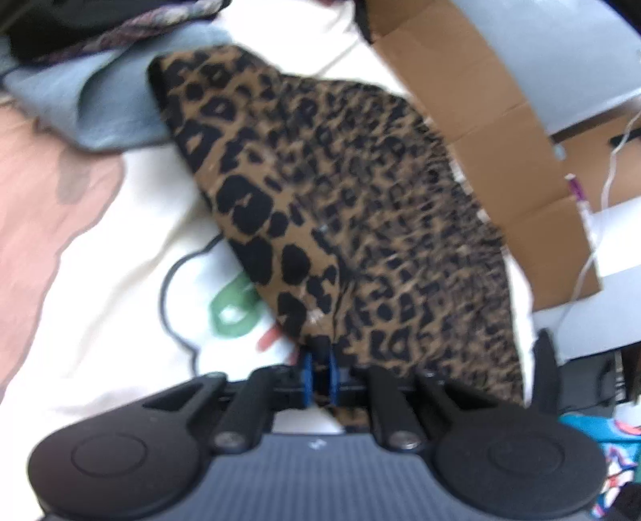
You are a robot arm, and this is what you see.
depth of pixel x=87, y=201 Around 0.114 meters.
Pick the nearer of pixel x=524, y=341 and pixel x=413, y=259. I'd say pixel x=413, y=259.
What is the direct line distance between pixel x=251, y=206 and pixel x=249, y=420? Best guess: 0.103 meters.
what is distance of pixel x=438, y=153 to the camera Depth: 0.330 meters.
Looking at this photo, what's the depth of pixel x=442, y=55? 0.436 meters.
